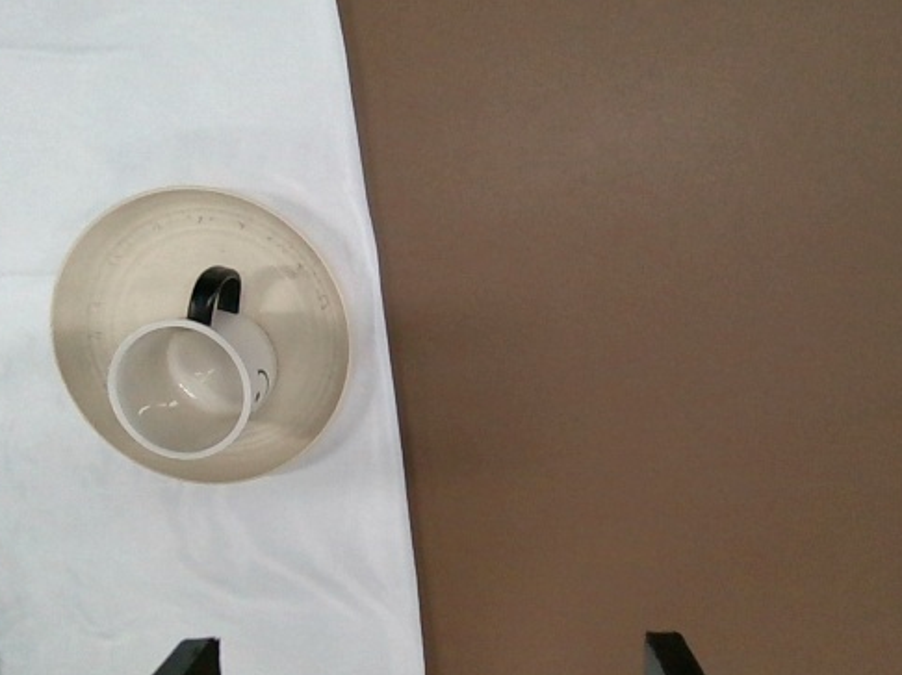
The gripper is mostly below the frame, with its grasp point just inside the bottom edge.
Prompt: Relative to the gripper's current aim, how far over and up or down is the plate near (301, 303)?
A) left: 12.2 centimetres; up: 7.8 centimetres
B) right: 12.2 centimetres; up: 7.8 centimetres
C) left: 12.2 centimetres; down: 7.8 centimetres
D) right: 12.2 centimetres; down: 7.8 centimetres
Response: A

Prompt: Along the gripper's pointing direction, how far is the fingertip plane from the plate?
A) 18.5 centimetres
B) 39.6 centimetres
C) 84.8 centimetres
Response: B

